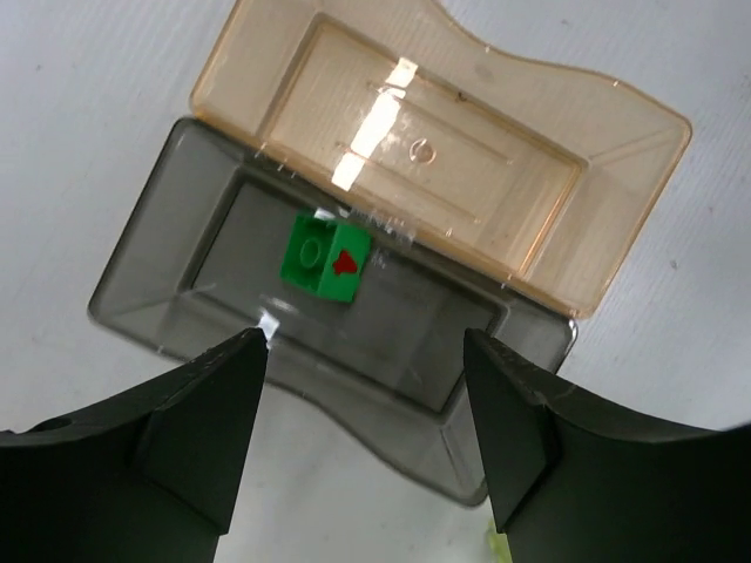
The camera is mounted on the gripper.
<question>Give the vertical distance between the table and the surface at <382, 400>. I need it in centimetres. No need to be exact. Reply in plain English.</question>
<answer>Its height is 0 cm.</answer>
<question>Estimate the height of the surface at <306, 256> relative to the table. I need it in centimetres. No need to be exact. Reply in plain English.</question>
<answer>It's 2 cm up.</answer>
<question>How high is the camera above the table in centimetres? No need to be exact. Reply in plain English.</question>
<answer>The camera is at 22 cm.</answer>
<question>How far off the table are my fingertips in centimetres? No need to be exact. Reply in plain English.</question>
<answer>The tips are 8 cm up.</answer>
